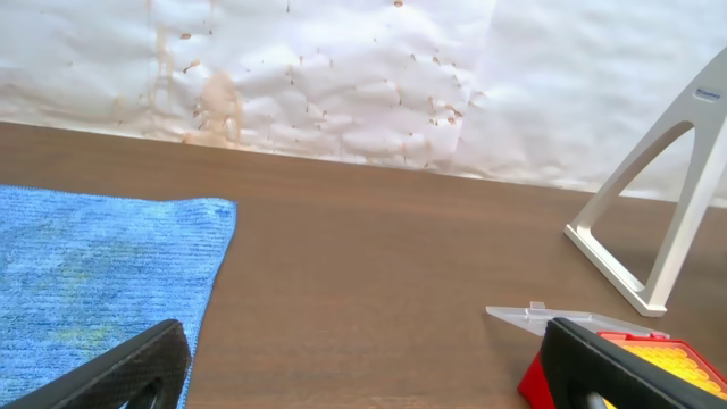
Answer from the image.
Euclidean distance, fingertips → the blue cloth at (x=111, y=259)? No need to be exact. 34 centimeters
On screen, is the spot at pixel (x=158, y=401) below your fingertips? yes
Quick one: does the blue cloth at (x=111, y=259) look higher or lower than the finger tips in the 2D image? higher
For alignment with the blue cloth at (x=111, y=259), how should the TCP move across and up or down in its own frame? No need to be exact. left: 24 centimeters and down: 13 centimeters
